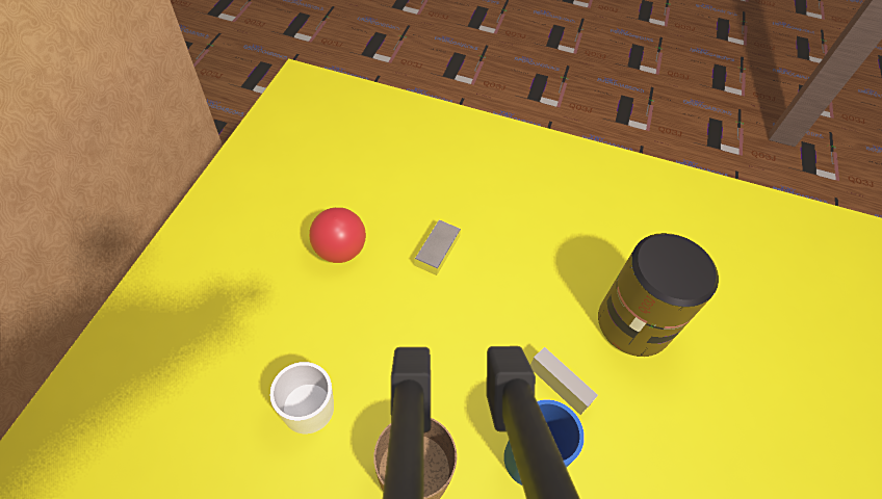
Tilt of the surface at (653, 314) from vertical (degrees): 0
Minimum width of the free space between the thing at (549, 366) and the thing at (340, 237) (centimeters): 20.0
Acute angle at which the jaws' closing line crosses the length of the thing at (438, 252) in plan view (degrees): 63
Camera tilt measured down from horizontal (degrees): 56
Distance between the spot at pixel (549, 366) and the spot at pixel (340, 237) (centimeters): 23.1
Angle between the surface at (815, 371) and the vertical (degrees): 90
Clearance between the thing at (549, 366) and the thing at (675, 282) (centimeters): 6.1
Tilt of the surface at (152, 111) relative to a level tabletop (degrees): 90
